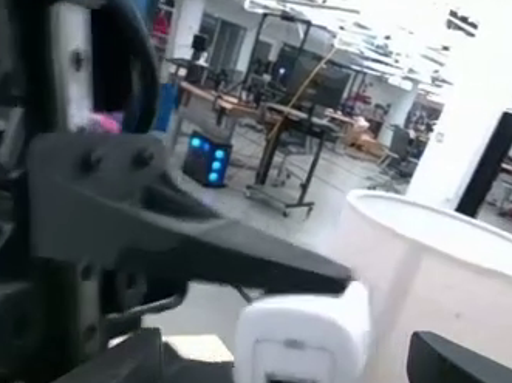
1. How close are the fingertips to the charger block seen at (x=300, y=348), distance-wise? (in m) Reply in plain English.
From the fingertips, the distance to the charger block seen at (x=300, y=348) comes to 0.012 metres.
